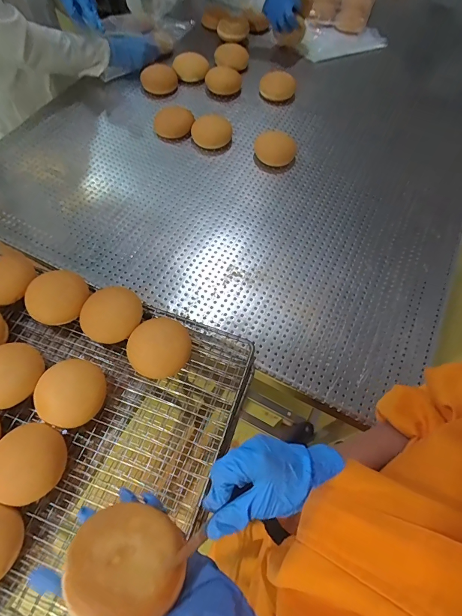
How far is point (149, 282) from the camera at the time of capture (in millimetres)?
656

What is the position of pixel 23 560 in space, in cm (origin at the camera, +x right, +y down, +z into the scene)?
(-26.4, 32.2, 43.6)

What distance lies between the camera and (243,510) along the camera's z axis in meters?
0.30

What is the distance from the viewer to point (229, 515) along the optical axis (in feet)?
1.01

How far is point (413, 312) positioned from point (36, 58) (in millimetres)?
1032

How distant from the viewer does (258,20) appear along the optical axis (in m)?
1.09

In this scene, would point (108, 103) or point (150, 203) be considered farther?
point (108, 103)

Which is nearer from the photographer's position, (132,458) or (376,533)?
(376,533)

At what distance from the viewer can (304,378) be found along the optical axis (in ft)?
1.88

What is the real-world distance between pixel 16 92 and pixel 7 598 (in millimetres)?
1072

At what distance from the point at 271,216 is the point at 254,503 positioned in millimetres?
605

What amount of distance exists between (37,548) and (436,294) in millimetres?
757

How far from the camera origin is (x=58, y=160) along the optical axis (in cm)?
81.9

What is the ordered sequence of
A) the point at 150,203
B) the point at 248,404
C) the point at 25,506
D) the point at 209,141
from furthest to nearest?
the point at 248,404 → the point at 209,141 → the point at 150,203 → the point at 25,506

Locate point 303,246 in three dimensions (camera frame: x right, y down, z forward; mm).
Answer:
(153, -129, 722)

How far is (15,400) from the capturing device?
1.647 feet

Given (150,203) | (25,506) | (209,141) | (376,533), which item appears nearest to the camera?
(376,533)

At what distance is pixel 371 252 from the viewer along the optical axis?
721 millimetres

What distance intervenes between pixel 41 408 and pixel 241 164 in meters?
0.69

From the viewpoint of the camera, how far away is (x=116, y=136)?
88.3 cm

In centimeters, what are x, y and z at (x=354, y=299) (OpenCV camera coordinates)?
(23.6, -1.7, 65.4)

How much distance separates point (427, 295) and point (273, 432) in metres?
0.75

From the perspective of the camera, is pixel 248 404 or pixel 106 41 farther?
pixel 248 404
